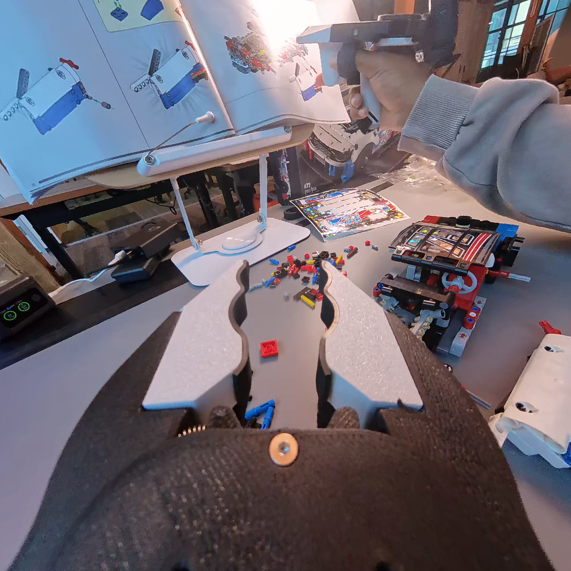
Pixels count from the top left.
**Estimate the distance from the camera to the spot at pixel [308, 317]. Give it in mm. Return JSON.**
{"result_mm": 260}

**Estimate the camera's range to the spot at pixel [411, 95]. Give it in mm. Return JSON.**
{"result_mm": 305}

**What's the distance to the spot at pixel [422, 63] from the camera position (mm)? Return JSON.**
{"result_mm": 291}

**Please compare the spot at pixel [437, 214] and the spot at pixel [128, 207] and say which is nearer to the camera. Return JSON.**
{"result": "spot at pixel [437, 214]"}

